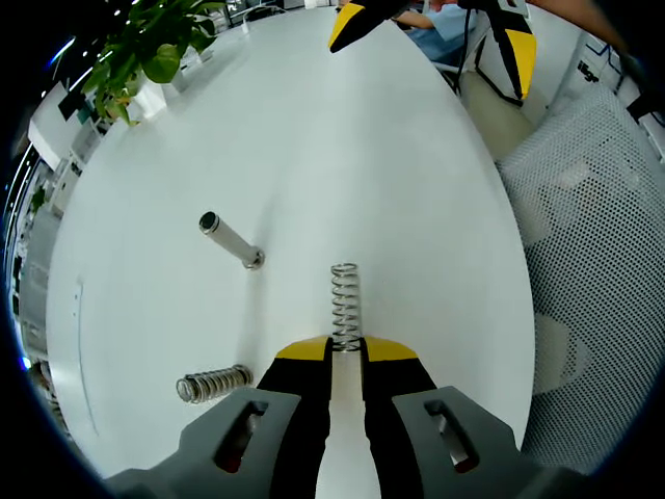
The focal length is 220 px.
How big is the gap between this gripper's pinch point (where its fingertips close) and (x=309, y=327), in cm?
2.8

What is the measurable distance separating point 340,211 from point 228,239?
8.1 centimetres

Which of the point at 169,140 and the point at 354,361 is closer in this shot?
the point at 354,361

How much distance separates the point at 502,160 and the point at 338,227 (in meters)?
0.18

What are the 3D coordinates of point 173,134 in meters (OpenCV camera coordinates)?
(-0.263, -0.172, 0.236)

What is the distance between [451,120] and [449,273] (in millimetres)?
178

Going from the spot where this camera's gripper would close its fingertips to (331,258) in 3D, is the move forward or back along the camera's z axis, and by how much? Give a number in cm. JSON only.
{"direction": "forward", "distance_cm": 3.0}

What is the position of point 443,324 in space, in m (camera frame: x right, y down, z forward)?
(0.065, 0.051, 0.124)

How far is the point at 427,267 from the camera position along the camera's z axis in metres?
0.14

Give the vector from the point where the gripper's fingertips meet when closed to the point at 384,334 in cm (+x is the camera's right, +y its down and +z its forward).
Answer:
(2.3, -0.4, 0.9)

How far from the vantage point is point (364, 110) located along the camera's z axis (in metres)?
0.20

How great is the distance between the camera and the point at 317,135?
19.2 centimetres

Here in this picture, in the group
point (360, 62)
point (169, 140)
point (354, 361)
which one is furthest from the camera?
point (360, 62)

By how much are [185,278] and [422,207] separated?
197 millimetres

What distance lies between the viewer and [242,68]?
30.7cm

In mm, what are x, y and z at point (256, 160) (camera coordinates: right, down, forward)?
(-80, -79, 186)

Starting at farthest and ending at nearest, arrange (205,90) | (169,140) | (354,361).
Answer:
(205,90), (169,140), (354,361)

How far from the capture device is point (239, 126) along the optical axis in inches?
8.39

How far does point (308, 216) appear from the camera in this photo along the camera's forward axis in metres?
0.16

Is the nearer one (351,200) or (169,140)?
(351,200)

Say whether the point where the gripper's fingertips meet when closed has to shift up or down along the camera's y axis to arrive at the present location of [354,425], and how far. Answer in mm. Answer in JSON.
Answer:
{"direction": "down", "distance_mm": 54}

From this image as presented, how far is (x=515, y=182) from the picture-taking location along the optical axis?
0.15 meters

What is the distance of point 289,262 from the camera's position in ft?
0.48

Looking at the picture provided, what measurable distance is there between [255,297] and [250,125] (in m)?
0.19

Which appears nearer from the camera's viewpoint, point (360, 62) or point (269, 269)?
point (269, 269)

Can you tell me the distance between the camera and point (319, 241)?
15.1cm

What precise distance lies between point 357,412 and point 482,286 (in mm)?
118
